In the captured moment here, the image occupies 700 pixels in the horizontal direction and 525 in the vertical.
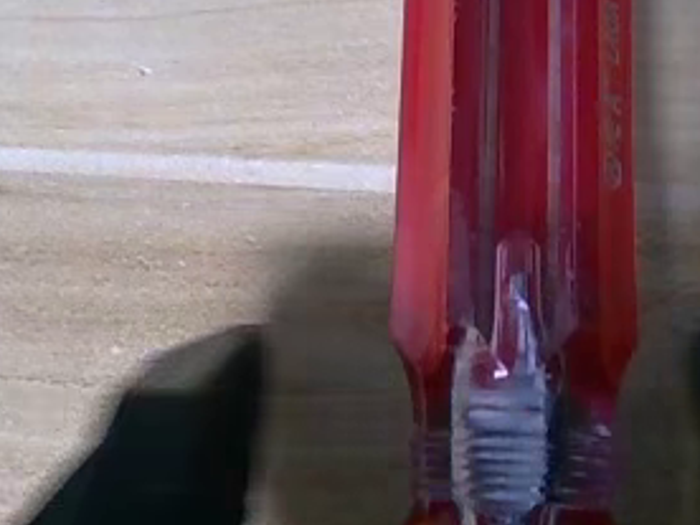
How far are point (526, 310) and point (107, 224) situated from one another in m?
0.055

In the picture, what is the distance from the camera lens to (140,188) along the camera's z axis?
0.401 ft

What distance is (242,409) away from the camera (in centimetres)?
10.1

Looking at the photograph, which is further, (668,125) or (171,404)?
(668,125)

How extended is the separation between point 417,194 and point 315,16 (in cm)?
3.7

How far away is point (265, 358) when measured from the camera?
11.2 centimetres

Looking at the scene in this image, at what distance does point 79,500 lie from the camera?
0.077m

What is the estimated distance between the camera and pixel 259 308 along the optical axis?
0.116 metres

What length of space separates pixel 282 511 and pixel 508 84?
5.1 cm

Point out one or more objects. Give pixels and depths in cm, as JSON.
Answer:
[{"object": "screwdriver", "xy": [513, 204], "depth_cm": 9.4}]

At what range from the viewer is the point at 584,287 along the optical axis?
9.3cm

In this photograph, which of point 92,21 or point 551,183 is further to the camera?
point 92,21

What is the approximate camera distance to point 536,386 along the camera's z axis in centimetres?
9.1

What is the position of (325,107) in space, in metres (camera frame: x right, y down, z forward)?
(-0.003, -0.019, 0.122)

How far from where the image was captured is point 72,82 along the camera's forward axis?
128 millimetres

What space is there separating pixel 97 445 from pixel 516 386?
37 mm

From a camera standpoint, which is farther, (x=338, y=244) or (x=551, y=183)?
(x=338, y=244)

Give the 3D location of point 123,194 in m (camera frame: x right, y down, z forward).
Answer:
(-0.028, -0.008, 0.122)
